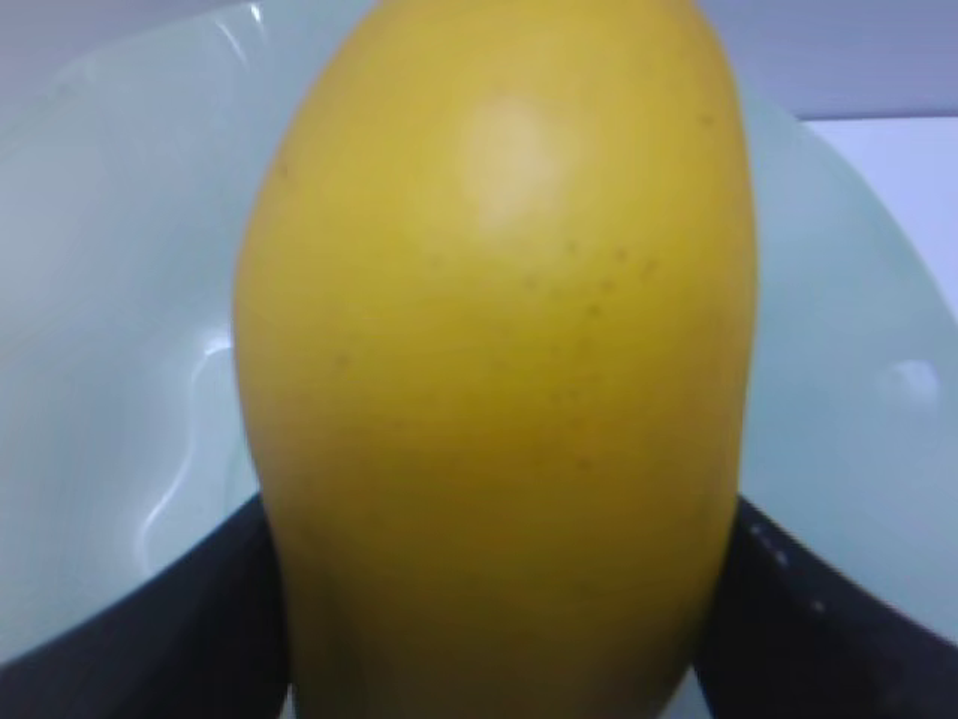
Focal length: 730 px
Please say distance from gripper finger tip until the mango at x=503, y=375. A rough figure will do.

The distance separating the mango at x=503, y=375 from the fingertips is 0.06 metres.

